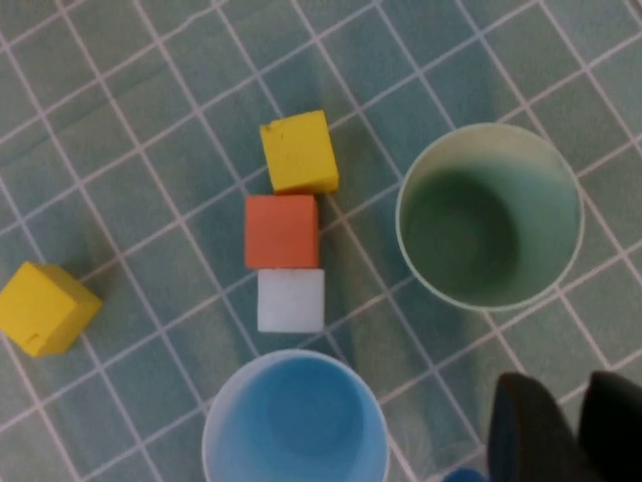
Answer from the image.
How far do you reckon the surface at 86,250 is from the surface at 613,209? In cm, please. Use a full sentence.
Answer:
The Euclidean distance from the surface at 86,250 to the surface at 613,209 measures 30.9 centimeters.
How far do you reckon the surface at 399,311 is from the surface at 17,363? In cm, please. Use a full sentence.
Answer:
The Euclidean distance from the surface at 399,311 to the surface at 17,363 measures 22.0 centimeters.
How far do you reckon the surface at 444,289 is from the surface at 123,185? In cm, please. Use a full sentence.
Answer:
The Euclidean distance from the surface at 444,289 to the surface at 123,185 measures 19.7 centimeters.
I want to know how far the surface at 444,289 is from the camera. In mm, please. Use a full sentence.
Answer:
The surface at 444,289 lies at roughly 336 millimeters from the camera.
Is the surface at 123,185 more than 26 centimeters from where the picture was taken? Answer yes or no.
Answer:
yes
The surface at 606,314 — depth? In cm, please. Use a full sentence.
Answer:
The surface at 606,314 is at a depth of 35.2 centimeters.
